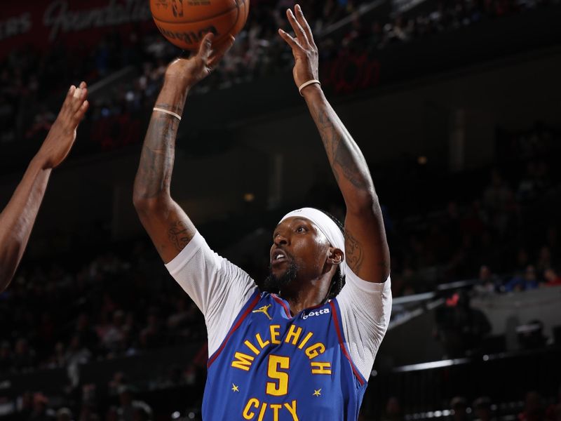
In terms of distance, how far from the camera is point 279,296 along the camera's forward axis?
386cm

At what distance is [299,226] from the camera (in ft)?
12.7

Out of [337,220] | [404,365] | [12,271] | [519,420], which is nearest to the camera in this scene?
[12,271]

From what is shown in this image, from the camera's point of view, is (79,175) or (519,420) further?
(79,175)

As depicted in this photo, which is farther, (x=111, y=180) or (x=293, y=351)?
(x=111, y=180)

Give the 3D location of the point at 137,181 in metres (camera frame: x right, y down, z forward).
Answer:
(-0.56, -0.11, 3.67)

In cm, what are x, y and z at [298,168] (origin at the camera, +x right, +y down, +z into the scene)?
(45, -105, 2366)

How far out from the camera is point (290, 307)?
3.81 metres

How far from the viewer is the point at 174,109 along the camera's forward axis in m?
3.71

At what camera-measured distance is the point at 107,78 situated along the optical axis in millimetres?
23500

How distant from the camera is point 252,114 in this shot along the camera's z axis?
20.6 m

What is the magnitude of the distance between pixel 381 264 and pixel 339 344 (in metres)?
0.34

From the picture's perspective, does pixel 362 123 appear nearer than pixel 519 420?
No

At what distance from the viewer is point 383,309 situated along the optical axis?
3559 millimetres

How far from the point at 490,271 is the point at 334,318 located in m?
9.27

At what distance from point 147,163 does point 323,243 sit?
798 mm

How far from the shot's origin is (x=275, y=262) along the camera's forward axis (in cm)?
375

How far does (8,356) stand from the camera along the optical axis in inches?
632

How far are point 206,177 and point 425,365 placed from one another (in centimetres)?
1464

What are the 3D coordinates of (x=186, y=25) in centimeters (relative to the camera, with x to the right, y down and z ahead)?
(-39, -77, 391)

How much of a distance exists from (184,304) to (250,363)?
1249cm

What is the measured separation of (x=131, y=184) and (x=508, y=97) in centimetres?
1059

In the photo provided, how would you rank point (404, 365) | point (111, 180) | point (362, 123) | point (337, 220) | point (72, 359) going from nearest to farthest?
point (337, 220) → point (404, 365) → point (72, 359) → point (362, 123) → point (111, 180)
